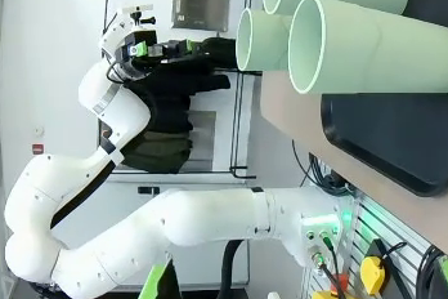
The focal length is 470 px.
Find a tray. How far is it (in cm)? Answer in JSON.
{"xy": [447, 115], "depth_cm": 46.1}
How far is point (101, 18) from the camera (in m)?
3.83
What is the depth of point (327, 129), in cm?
71.8
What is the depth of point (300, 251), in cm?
100.0
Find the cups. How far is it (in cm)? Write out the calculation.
Position in the image: (376, 50)
Edge pixels: (378, 10), (378, 93)
Size in the image = 93 - 10 = 83 px
Real size ≈ 7.4 cm
Distance from the camera = focal length * real size / size in the image = 470 * 7.4 / 83 = 41.9 cm
